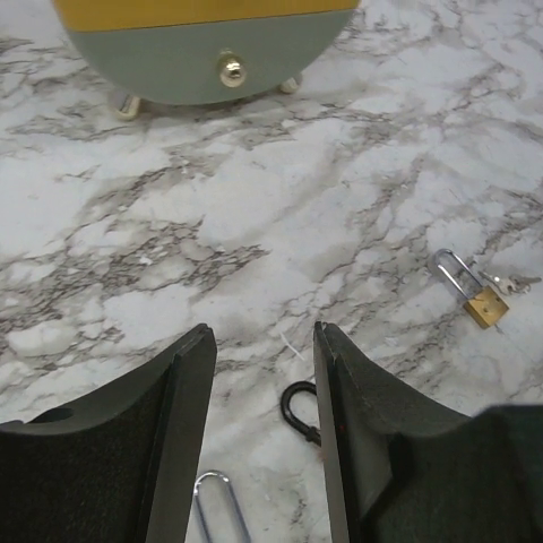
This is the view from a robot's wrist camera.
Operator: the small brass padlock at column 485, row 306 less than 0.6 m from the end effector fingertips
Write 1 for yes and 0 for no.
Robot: 1
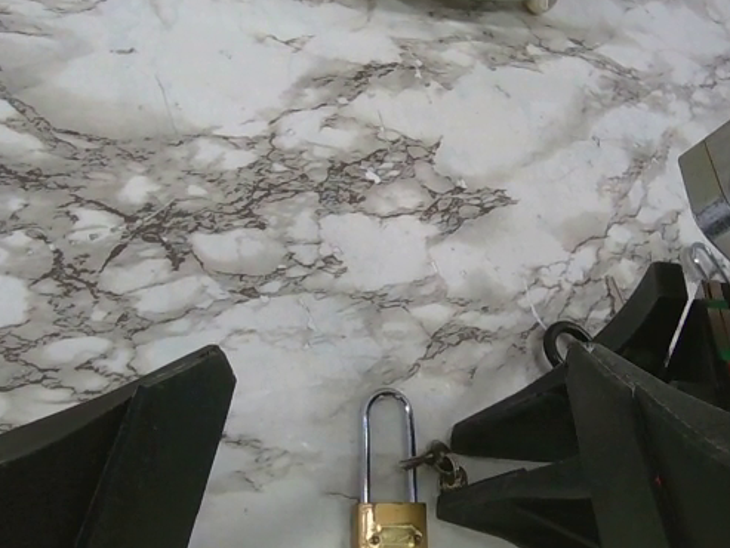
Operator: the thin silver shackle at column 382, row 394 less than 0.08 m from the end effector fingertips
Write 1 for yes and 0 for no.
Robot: 0
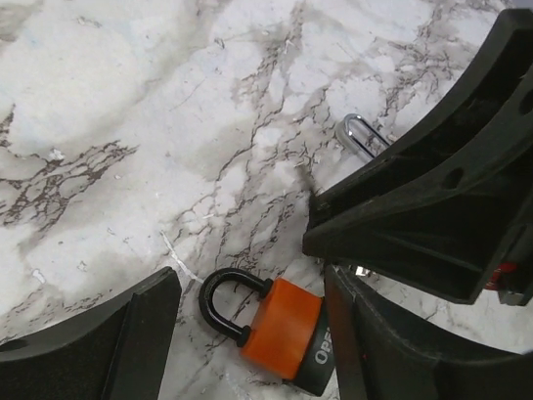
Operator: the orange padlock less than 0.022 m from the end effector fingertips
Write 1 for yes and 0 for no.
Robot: 0
